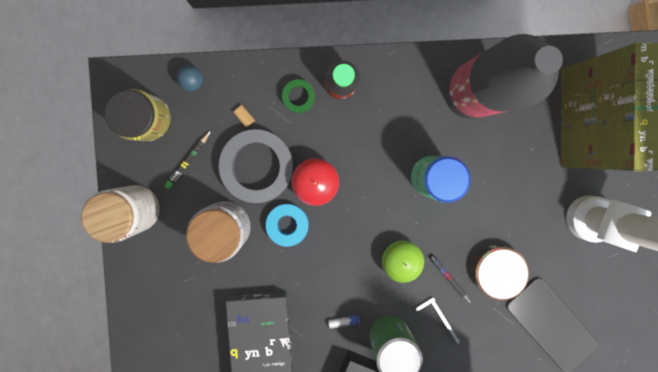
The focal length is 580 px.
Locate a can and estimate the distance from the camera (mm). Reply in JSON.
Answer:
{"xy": [441, 178], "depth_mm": 813}

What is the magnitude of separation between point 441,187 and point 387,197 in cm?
13.9

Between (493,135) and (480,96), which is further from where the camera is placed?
(493,135)

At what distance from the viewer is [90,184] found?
1.84 m

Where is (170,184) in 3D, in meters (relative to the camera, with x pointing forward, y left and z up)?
(0.918, 0.253, 0.002)

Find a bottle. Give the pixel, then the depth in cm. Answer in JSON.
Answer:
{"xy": [503, 77], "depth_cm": 67.5}

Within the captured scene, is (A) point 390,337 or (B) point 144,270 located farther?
(B) point 144,270

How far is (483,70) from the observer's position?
2.333ft

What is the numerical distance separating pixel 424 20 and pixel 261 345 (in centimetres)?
128.4

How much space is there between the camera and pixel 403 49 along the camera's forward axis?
36.34 inches

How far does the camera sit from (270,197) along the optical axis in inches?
35.71

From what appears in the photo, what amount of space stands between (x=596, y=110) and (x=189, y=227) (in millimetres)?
600

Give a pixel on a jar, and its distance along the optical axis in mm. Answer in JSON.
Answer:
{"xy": [218, 232], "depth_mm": 818}

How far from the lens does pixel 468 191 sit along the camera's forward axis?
93.8 cm

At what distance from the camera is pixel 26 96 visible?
1.82 meters

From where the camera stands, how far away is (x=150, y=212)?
2.854 ft

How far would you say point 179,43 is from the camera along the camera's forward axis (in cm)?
182.6

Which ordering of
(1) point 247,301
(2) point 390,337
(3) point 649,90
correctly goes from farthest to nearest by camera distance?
(1) point 247,301 > (2) point 390,337 > (3) point 649,90

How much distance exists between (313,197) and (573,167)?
15.95 inches

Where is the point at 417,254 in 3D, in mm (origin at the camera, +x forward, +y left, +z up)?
(889, -136, -106)
